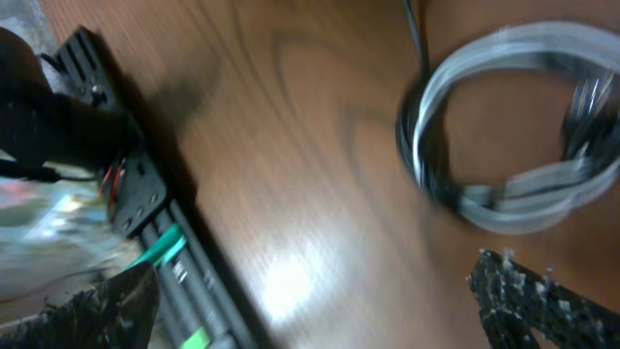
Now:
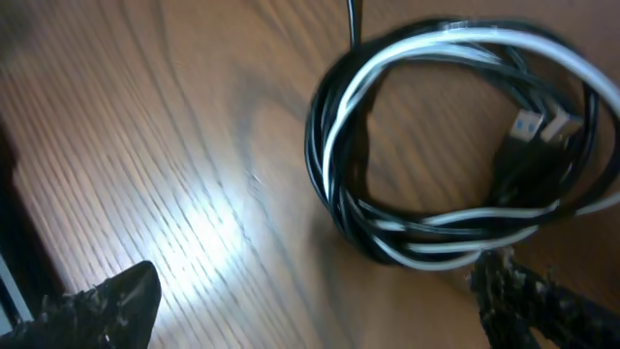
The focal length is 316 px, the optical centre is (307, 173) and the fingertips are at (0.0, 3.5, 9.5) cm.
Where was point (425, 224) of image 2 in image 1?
[509, 185]
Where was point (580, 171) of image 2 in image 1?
out of view
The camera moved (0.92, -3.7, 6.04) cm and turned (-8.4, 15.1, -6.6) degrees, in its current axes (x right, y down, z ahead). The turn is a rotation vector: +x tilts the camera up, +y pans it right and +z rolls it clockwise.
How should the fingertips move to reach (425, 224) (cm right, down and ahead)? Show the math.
Match in image 1: (509, 185)
Lens distortion: small
With the camera's turn undone = (509, 185) rotated by (8.4, -15.1, 6.6) degrees = (407, 156)
Parallax in y = 156 - 224 = -68 px
Pixels from centre = 156 - 173 = -17 px
Depth = (focal length · move down - pixels from centre · move ahead) / parallax = (316 · (-3.7) - (-17) · 6.04) / (-68) = (-1169.2 - (-102.68)) / (-68) = -1066.52 / (-68) = 15.7 cm
Right of the camera = (x - centre x) · depth / focal length = (425 - 307) · 15.7 / 316 = 5.9 cm
Down from the camera = (y - centre y) · depth / focal length = (224 - 173) · 15.7 / 316 = 2.5 cm
Offset = (right, down, depth) - fingertips = (5.9, 2.5, 15.7) - (0.0, 3.5, 9.5) = (5.9, -1.0, 6.2) cm
Between the fingers? no
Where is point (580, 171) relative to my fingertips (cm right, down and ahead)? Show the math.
Match in image 1: out of view, so can't triangulate
Estimated depth ≈ 15.2 cm
Right of the camera ≈ 13.4 cm
Down from the camera ≈ -0.1 cm
Offset = (right, down, depth) - fingertips = (13.4, -0.1, 15.2) - (0.0, 3.5, 9.5) = (13.4, -3.6, 5.7) cm
Between the fingers? no
